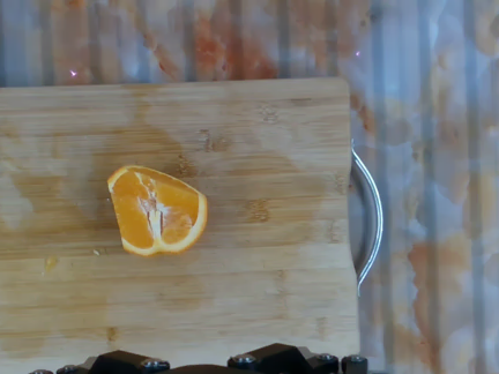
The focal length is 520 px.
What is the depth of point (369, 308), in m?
0.45
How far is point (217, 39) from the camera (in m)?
0.44
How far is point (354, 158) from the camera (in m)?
0.44
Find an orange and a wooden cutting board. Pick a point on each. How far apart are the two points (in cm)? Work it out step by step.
Orange: pixel (158, 203), depth ≈ 38.6 cm
Wooden cutting board: pixel (58, 300), depth ≈ 42.1 cm
Difference in the image plane ≈ 11.4 cm
Depth difference = 42.1 − 38.6 = 3.5 cm
Straight-line distance = √(difference in the image plane² + depth difference²) = √(11.4² + 3.5²) = 11.9 cm
